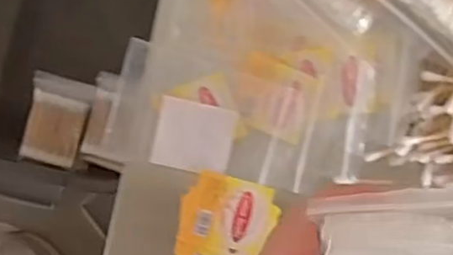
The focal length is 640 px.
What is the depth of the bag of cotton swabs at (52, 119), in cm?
69.6
